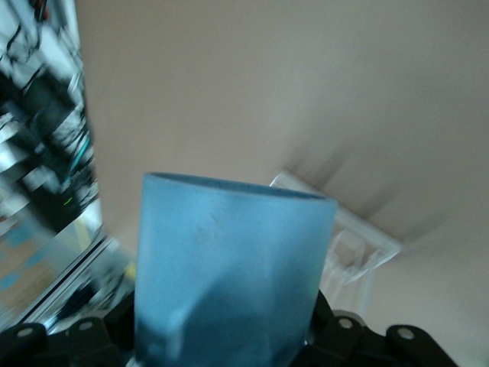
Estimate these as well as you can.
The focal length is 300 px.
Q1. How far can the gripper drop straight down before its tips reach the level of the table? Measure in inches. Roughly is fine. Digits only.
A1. 11

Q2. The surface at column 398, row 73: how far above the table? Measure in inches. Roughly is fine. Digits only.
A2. 0

